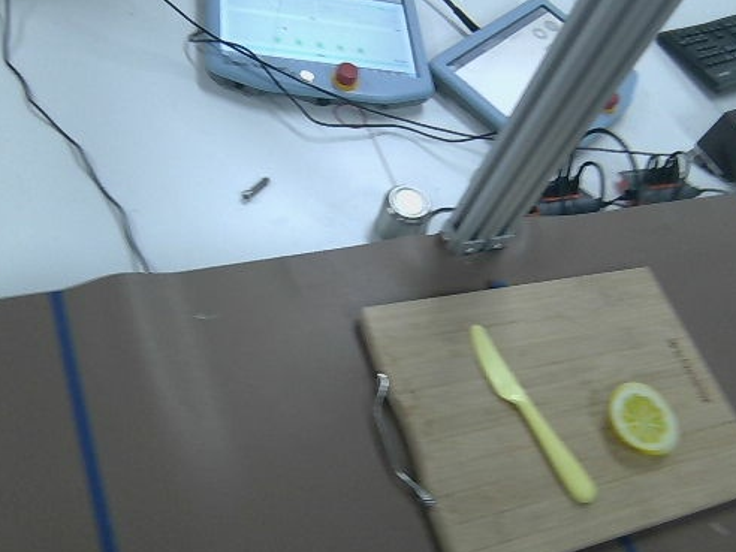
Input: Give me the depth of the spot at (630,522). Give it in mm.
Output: 521
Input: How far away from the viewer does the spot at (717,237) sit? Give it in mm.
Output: 662
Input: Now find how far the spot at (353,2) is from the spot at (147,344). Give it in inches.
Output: 20.9
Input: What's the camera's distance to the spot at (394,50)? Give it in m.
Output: 0.850
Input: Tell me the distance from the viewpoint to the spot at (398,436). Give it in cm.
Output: 54.5
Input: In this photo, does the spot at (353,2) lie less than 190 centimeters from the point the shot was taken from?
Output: Yes.
